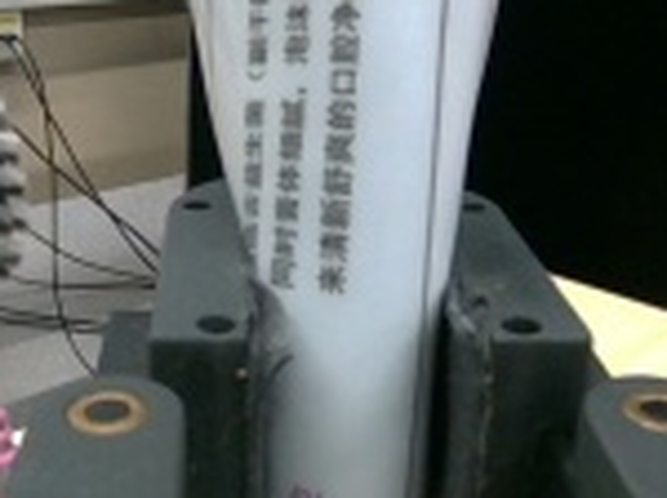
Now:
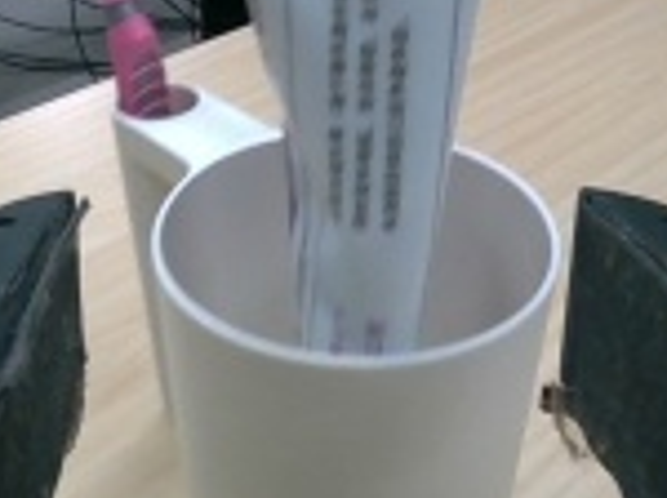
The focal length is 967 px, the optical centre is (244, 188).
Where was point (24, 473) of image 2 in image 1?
on the gripper
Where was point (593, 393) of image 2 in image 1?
on the gripper
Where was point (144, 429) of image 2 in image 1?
out of view
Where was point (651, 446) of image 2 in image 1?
on the gripper
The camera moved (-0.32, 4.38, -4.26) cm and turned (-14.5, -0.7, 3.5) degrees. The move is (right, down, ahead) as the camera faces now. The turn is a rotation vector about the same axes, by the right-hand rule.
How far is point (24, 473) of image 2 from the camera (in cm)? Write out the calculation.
Match in image 1: it moves with the camera, so can't triangulate
Depth ~ 8.0 cm
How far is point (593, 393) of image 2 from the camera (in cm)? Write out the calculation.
Match in image 1: it moves with the camera, so can't triangulate
Depth ~ 9.6 cm
